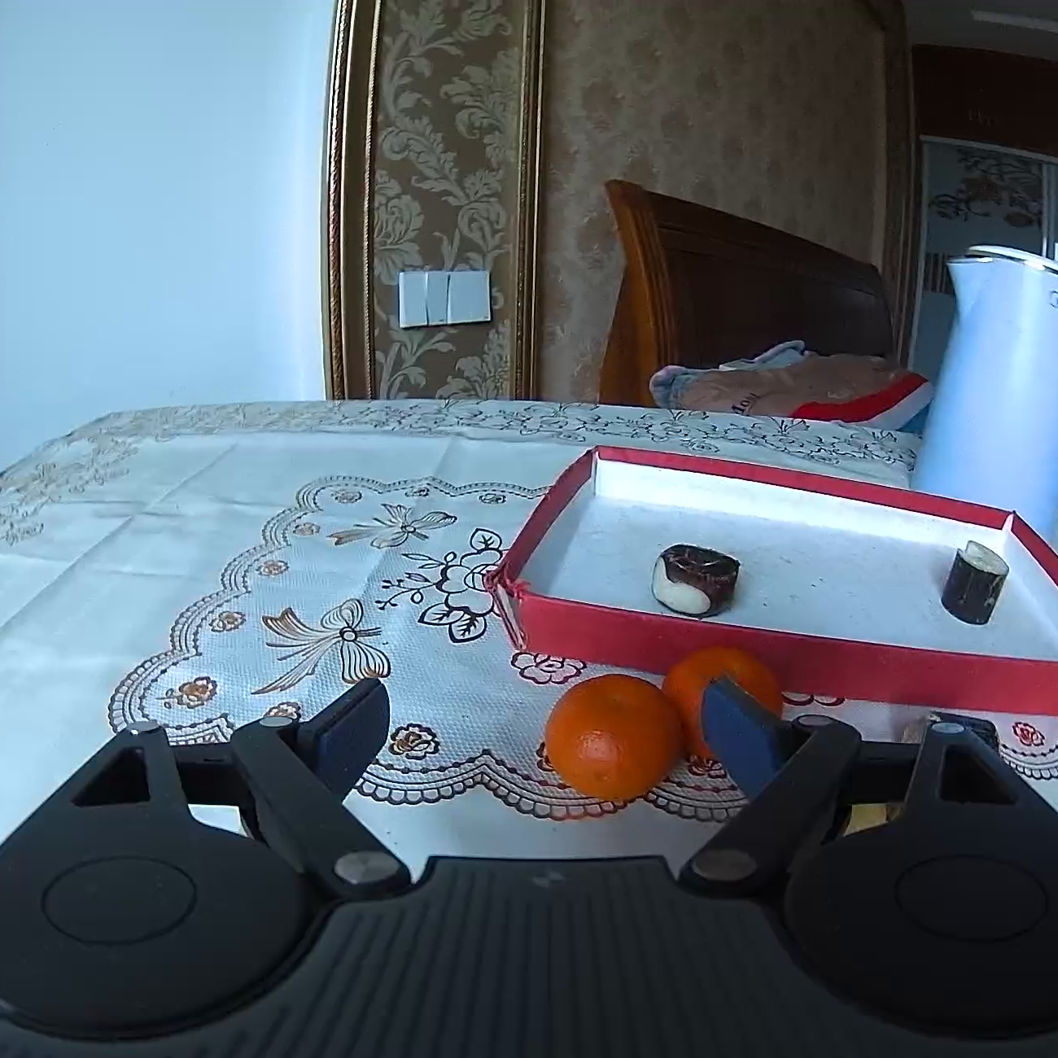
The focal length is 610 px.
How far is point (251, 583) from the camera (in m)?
0.29
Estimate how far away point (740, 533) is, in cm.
36.8
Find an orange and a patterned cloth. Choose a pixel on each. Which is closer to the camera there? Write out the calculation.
Orange: at (614, 736), depth ≈ 17.6 cm
Patterned cloth: at (202, 570), depth ≈ 30.3 cm
Comparison: 17.6 < 30.3
Answer: orange
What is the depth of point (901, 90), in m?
2.08
